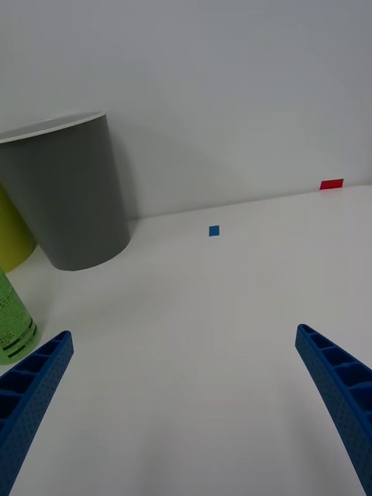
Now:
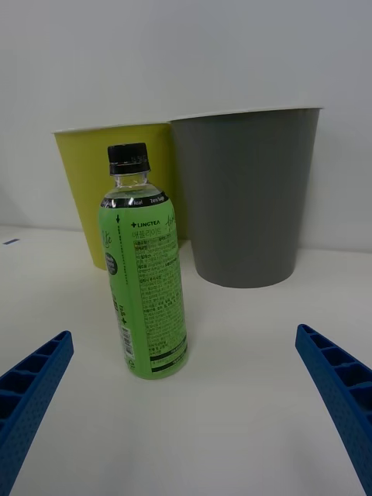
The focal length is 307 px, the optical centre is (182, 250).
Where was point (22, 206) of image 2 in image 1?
out of view
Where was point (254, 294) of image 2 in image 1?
[97, 270]
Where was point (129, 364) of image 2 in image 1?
out of view
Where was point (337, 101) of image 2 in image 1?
[130, 97]
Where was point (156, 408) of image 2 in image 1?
hidden
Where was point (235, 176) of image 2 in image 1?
[48, 184]
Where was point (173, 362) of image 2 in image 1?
[24, 345]
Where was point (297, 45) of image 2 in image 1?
[83, 51]
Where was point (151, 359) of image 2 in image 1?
[4, 349]
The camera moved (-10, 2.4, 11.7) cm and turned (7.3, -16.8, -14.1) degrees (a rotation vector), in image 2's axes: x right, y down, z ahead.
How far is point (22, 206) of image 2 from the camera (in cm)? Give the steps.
Match in image 1: out of view, so can't triangulate
Depth ≈ 80.2 cm
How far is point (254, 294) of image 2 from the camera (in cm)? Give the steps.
Match in image 1: (97, 270)
Lens distortion: small
Corrected for the turn = (97, 270) rotated by (-7.3, 16.8, 14.1) degrees = (181, 298)
Parallax in x = 181 − 254 = -73 px
Pixels from centre = 181 − 182 = -1 px
Depth = (focal length × move right − pixels from centre × move ahead) ÷ parallax = (307 × (-10) − (-1) × 11.7) ÷ (-73) = (-3070 − (-11.7)) ÷ (-73) = -3058.3 ÷ (-73) = 41.9 cm
